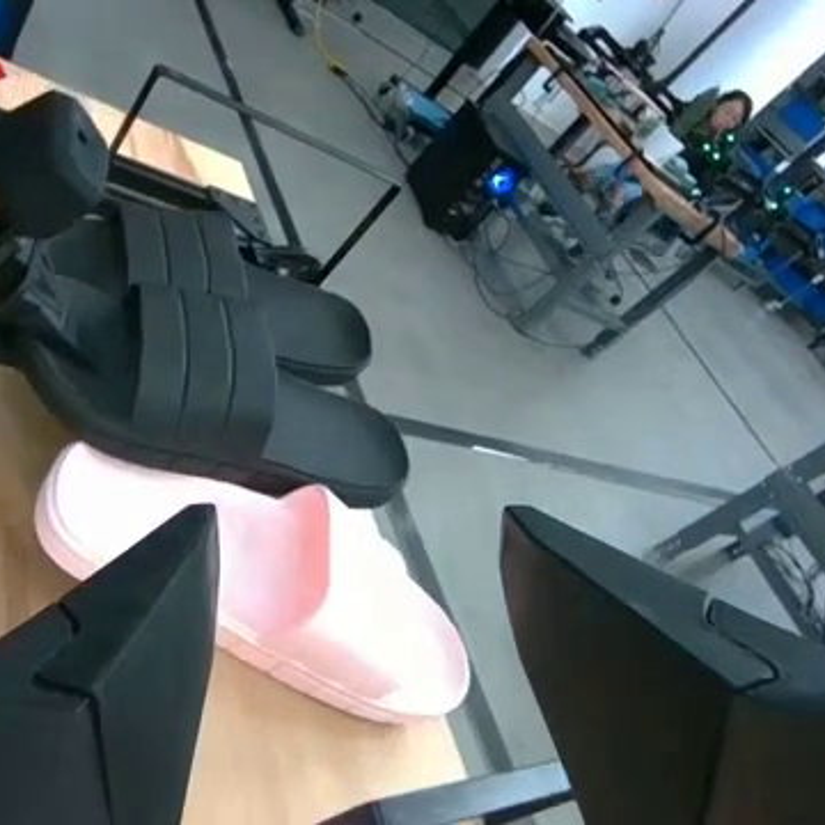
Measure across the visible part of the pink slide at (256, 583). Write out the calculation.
True span ≈ 9.7 cm
Opposite edges: (225, 647), (304, 490)
Span in pixels = √((304 − 225)² + (647 − 490)²) = 176 px
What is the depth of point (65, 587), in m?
0.40
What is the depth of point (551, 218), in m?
3.64
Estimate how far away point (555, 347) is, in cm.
349.2
